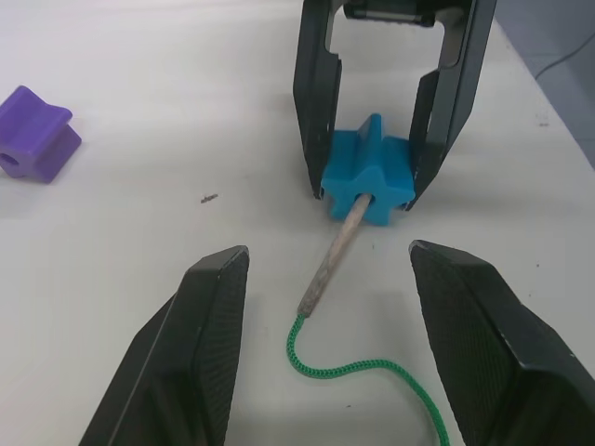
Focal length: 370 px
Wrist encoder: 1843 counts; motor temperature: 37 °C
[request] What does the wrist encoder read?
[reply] The wrist encoder reads 1843 counts.
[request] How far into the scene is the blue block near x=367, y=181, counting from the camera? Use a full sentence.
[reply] The distance between the camera and the blue block near x=367, y=181 comes out to 119 millimeters.
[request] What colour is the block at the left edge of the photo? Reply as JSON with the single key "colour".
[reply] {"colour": "purple"}
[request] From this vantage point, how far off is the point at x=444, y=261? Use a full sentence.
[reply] In this image, the depth of the point at x=444, y=261 is roughly 79 millimeters.
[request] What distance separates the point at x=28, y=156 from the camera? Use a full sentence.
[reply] The point at x=28, y=156 sits 145 millimeters from the camera.
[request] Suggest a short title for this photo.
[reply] Robot grippers threading a bead
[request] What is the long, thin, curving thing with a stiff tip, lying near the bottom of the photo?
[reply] It is a cord or string with a stiff end.
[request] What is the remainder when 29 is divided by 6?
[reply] The remainder is 5.
